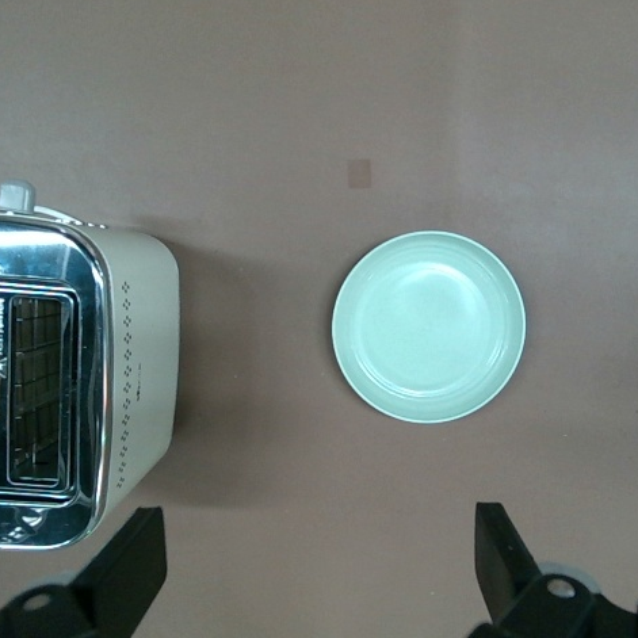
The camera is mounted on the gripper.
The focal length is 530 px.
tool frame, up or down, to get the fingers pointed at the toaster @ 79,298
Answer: up
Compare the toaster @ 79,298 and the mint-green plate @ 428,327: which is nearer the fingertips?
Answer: toaster
